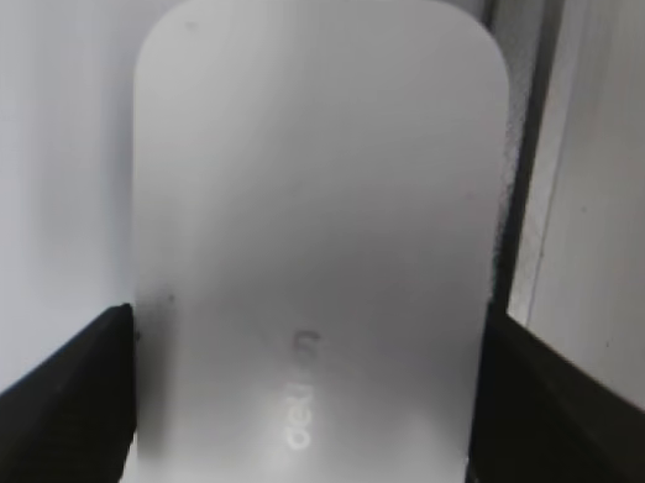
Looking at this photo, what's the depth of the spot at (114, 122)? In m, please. Maybe 0.134 m.
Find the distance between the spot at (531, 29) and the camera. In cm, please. That's 12.0 cm.
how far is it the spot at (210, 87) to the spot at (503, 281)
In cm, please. approx 7.8 cm
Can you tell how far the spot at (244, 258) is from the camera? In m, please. 0.101 m.
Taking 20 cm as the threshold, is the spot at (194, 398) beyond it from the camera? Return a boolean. false
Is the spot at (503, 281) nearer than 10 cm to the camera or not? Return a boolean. false
